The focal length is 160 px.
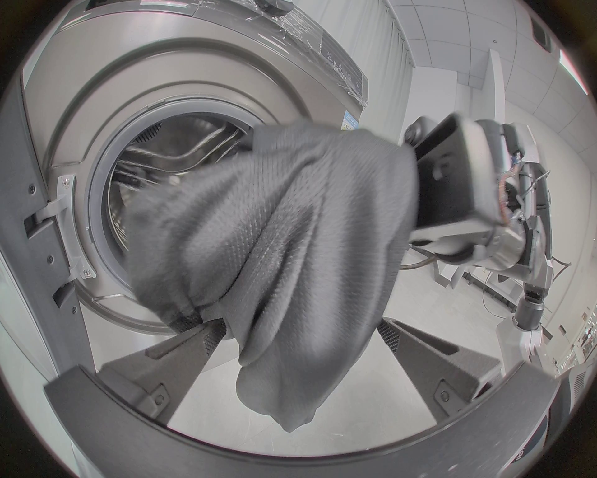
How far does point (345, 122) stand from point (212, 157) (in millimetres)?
361

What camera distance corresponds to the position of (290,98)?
19.7cm

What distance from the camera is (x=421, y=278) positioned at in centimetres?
130.8

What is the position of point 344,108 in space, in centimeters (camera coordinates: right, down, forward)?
(9.1, -25.9, 26.2)

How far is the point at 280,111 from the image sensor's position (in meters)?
0.201

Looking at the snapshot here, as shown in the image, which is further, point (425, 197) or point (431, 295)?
point (431, 295)

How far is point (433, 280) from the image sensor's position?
1.315 meters

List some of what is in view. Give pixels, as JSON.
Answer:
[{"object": "garment", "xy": [279, 250]}]

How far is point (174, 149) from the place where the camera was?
1.039ft

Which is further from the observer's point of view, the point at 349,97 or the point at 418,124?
the point at 349,97

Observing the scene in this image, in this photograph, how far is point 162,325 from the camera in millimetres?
211

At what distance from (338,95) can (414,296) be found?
1296 millimetres

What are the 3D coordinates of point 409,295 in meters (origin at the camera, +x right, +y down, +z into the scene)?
(0.813, 0.414, 1.002)

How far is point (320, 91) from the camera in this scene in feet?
0.694

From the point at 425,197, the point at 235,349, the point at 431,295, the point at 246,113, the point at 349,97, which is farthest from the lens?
the point at 431,295

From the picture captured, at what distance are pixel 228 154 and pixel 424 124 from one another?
49.3 centimetres

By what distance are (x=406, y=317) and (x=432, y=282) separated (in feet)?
2.742

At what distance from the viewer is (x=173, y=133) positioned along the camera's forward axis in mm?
299
